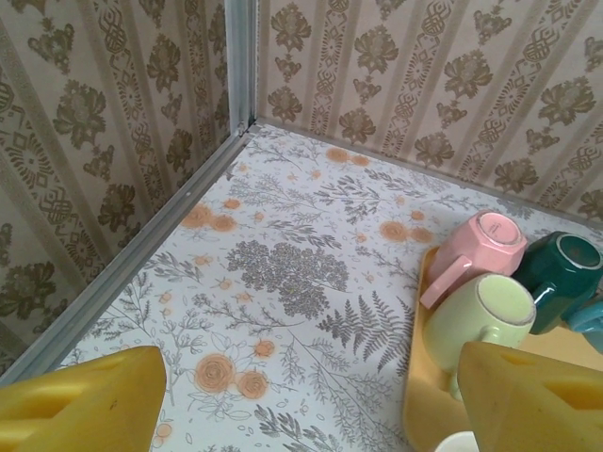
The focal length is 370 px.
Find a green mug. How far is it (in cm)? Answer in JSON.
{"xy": [560, 270], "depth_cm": 37.5}
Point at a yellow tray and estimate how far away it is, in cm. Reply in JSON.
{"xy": [434, 416], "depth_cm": 36.3}
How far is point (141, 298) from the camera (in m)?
0.418
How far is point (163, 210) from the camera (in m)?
0.516
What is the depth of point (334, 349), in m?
0.402
